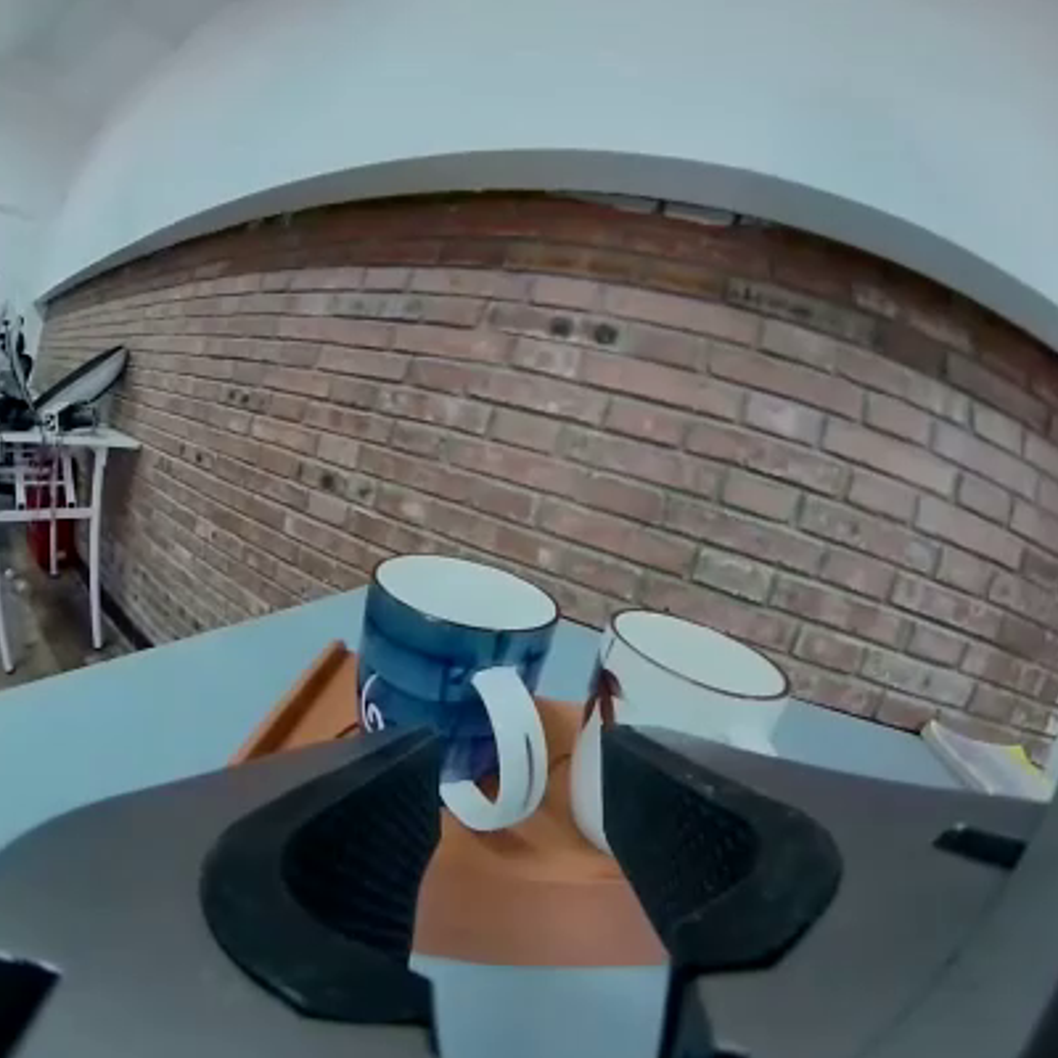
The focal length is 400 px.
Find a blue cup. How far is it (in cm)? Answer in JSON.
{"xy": [456, 638], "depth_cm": 12.0}
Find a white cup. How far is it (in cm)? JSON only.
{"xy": [662, 670], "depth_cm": 12.9}
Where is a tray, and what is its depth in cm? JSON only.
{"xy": [509, 897], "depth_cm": 12.2}
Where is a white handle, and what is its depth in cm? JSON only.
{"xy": [522, 752], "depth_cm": 10.5}
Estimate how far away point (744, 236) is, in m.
0.47
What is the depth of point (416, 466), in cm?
66.5
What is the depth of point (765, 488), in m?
0.50
